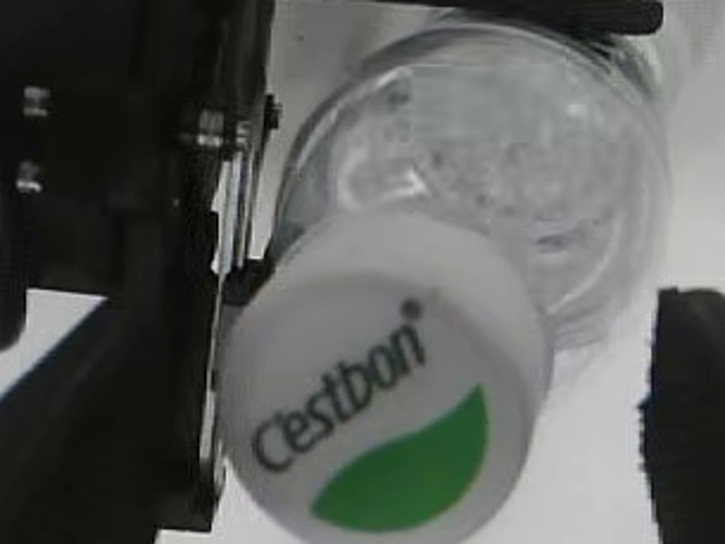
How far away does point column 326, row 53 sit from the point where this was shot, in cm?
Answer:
Somewhere near 28.5 cm.
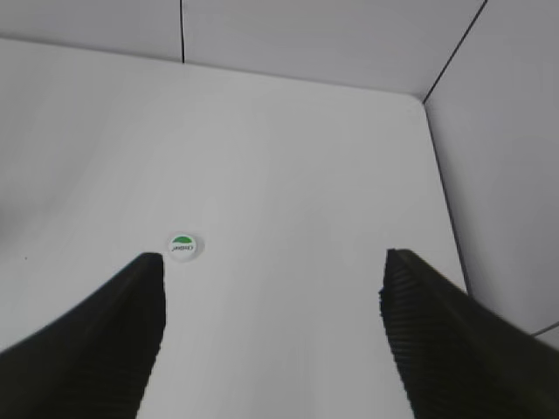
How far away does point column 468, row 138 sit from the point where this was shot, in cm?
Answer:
Somewhere near 61.0 cm.
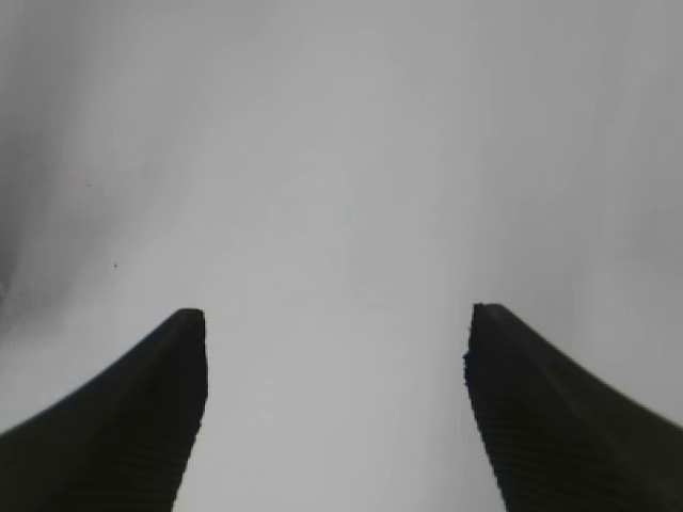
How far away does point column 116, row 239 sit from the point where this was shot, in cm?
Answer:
Somewhere near 34.1 cm.
